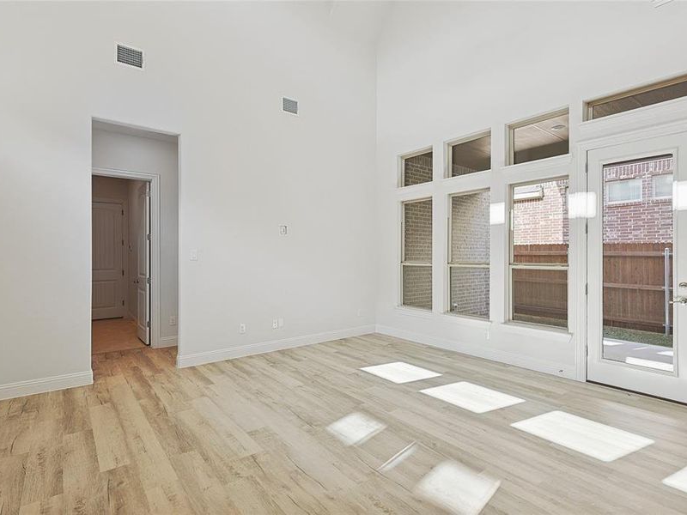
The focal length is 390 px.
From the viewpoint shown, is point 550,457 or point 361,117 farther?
point 361,117

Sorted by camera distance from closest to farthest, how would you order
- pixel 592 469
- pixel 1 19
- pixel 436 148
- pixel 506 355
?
1. pixel 592 469
2. pixel 1 19
3. pixel 506 355
4. pixel 436 148

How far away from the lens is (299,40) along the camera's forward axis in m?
5.50

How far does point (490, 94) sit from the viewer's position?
4.84 meters

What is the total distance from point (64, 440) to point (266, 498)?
1.68m

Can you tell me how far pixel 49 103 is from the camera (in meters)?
3.70

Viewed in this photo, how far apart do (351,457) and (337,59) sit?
550 centimetres

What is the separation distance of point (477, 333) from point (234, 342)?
10.1 feet

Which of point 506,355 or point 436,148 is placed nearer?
point 506,355

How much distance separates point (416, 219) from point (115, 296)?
6245 mm

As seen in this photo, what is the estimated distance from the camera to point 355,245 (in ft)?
20.4

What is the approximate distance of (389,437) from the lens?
2.80 meters

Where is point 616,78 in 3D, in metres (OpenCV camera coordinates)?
(2.61, -1.72, 3.79)

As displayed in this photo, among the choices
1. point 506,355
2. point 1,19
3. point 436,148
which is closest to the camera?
point 1,19

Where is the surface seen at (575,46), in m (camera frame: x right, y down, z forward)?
(2.40, -2.18, 4.07)

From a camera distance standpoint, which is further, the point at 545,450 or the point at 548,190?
the point at 548,190

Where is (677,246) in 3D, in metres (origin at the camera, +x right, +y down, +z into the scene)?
(2.88, -0.09, 3.43)

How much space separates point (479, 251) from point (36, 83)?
513 cm

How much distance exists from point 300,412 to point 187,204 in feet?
9.04

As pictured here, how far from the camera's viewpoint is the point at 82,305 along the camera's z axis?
389 centimetres

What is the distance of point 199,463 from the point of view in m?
2.43

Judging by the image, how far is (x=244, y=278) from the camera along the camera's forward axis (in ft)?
16.5

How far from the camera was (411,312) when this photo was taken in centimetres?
585
